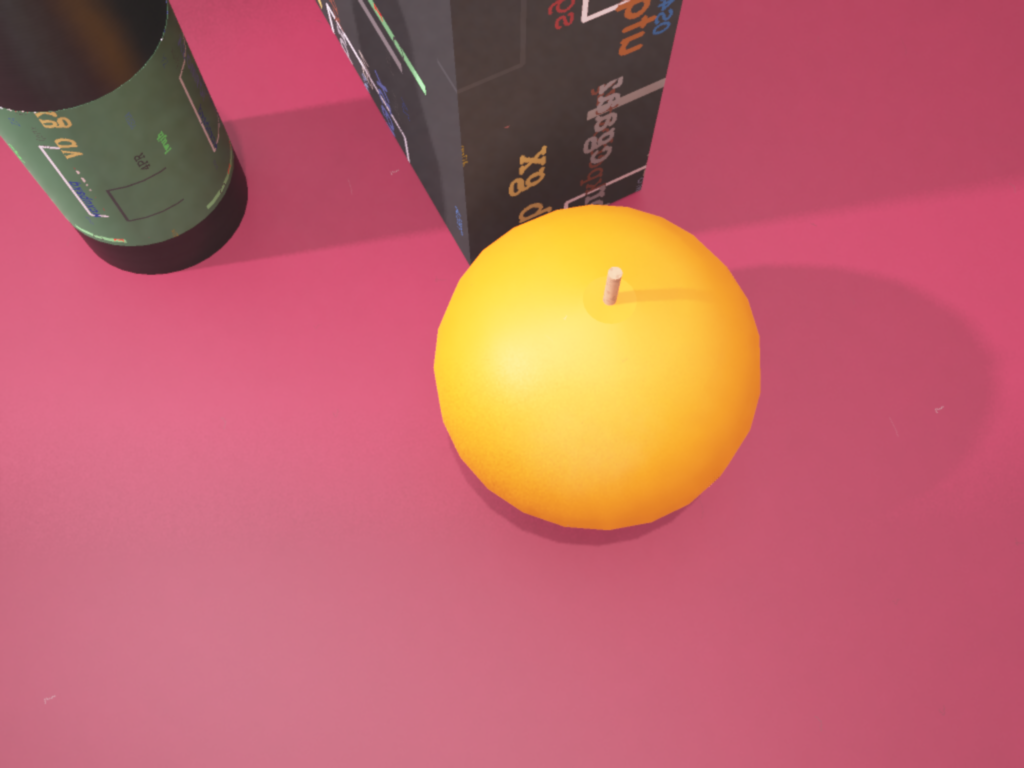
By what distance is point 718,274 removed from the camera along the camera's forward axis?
0.190 meters

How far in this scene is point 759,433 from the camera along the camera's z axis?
236mm

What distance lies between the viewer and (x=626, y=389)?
175mm

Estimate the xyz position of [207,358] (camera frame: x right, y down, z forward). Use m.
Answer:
(-0.077, -0.006, 0.244)

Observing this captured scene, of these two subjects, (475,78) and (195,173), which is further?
(195,173)

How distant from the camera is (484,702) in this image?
0.212 meters

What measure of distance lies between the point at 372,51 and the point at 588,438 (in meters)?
0.126

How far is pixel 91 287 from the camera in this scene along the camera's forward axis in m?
0.252

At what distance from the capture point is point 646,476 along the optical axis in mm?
182

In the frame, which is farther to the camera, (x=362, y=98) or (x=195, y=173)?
(x=362, y=98)

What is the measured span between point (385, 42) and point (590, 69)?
0.175 ft

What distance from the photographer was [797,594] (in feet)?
0.726

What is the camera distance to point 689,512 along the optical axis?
22.9 cm

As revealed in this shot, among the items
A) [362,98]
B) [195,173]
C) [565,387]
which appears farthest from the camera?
[362,98]

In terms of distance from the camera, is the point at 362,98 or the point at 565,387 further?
the point at 362,98

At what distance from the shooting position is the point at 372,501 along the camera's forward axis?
0.754ft

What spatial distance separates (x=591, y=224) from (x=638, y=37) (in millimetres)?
44

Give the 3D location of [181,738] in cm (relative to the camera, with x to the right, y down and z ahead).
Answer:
(-7.2, 7.7, 21.0)

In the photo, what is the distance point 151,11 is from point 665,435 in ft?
0.432

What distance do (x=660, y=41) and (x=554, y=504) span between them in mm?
102

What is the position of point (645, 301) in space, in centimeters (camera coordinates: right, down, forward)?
(2.5, -1.5, 17.9)

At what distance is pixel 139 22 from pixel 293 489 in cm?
10.7

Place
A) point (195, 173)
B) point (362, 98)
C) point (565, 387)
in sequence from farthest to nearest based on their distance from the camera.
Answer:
1. point (362, 98)
2. point (195, 173)
3. point (565, 387)
